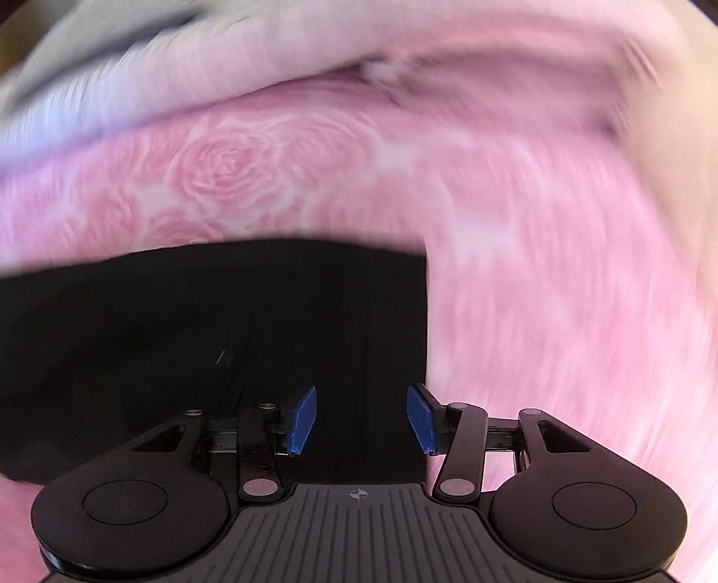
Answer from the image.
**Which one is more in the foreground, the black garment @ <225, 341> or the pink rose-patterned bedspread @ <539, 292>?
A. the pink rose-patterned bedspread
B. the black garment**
B. the black garment

